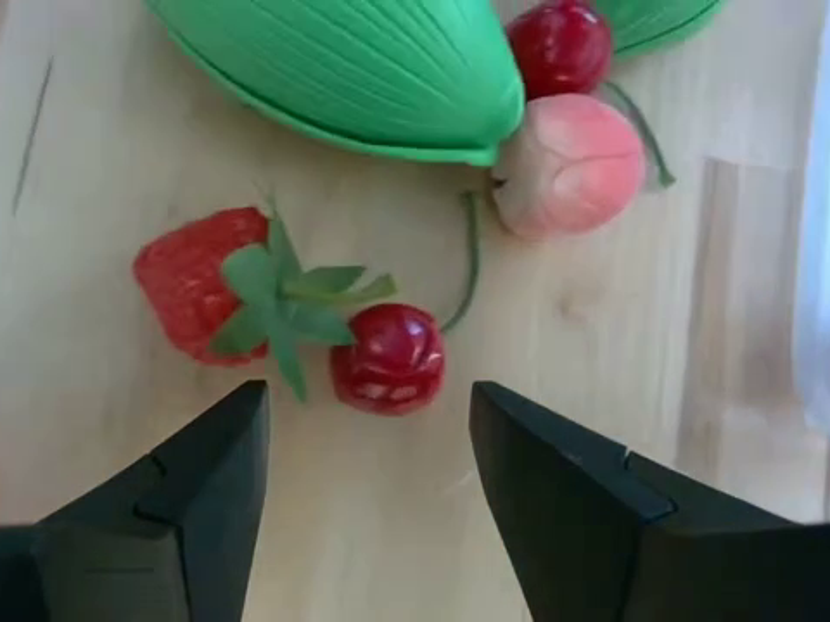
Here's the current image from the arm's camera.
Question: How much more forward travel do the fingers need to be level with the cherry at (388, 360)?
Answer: 0.6cm more.

